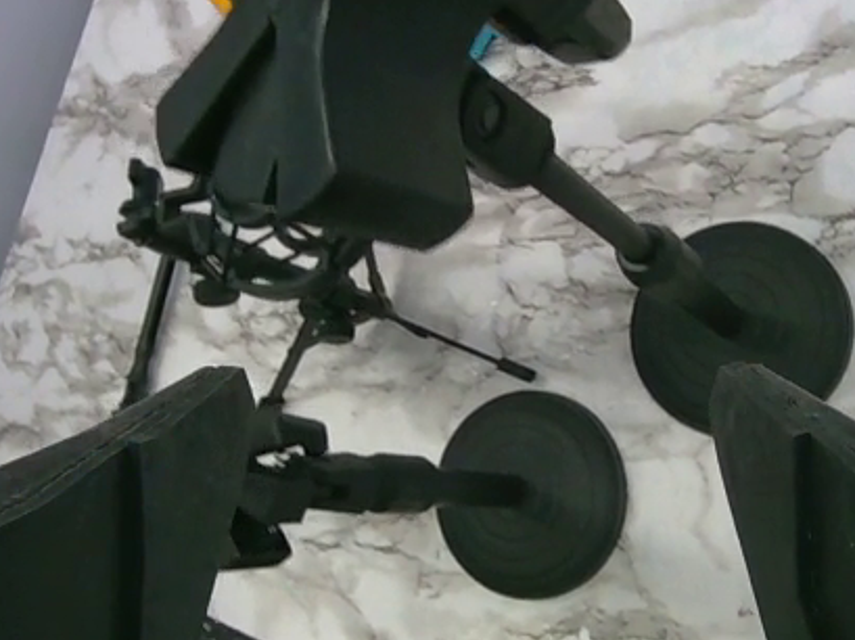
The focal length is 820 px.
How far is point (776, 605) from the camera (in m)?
0.12
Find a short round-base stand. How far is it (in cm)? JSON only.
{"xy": [534, 549], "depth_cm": 42.8}
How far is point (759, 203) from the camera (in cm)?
43.0
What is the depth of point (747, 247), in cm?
41.9
